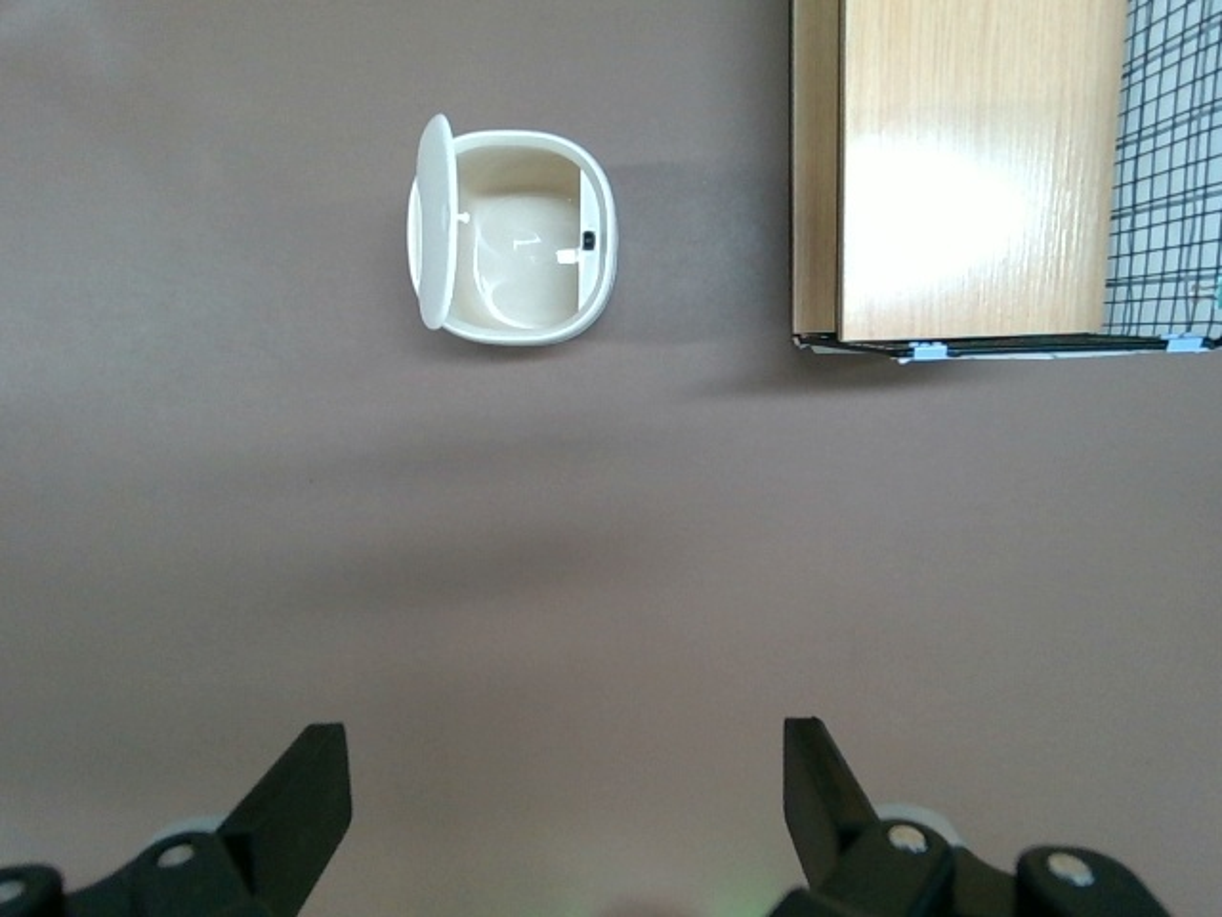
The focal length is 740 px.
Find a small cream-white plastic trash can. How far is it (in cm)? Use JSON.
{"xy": [510, 239], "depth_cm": 58.9}
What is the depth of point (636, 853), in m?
0.69
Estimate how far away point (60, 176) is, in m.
0.60
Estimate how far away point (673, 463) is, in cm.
62.2
